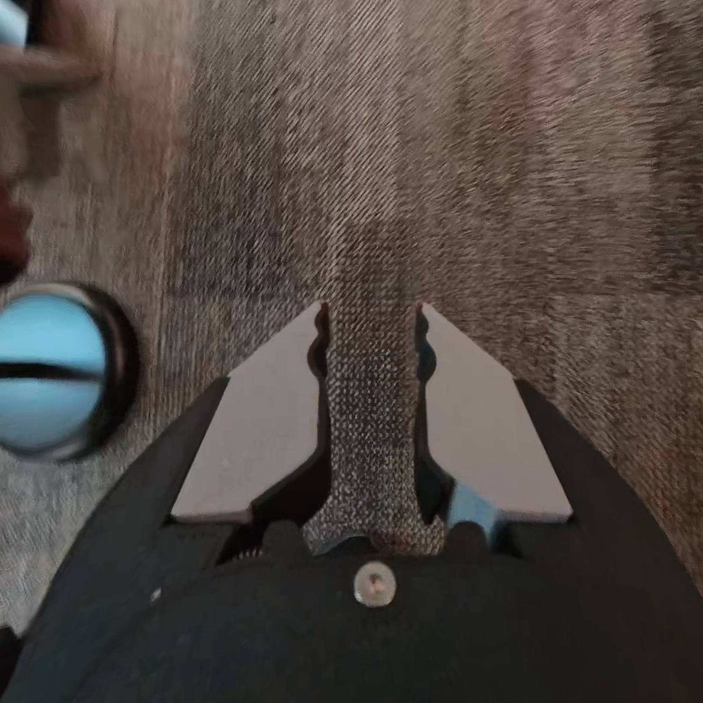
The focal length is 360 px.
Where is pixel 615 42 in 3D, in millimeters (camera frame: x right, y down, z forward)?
(313, -367, 388)

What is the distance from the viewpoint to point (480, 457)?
0.07 metres

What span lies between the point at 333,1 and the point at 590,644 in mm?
664

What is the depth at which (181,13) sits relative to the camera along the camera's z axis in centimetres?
51.6

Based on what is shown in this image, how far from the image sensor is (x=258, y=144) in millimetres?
483

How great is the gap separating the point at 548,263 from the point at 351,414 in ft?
0.97

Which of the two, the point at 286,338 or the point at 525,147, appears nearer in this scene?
the point at 286,338

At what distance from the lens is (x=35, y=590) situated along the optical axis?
52.3 centimetres

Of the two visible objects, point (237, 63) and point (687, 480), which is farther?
point (237, 63)

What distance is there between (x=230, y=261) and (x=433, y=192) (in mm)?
280

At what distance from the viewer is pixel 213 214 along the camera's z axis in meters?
0.49

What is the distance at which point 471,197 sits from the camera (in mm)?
420

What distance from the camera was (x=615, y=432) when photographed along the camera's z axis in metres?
0.38

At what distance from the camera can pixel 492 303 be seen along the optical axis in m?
0.41

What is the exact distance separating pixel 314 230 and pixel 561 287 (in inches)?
12.17

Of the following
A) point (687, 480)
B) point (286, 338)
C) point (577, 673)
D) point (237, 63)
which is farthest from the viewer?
point (237, 63)

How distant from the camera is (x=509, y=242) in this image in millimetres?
409

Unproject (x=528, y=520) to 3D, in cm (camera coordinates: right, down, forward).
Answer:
(3.1, 2.9, 6.1)

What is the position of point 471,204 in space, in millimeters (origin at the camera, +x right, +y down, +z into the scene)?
(149, -180, 419)

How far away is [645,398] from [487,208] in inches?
10.94

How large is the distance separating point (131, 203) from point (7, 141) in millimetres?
346

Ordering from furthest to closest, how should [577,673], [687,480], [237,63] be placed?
[237,63], [687,480], [577,673]
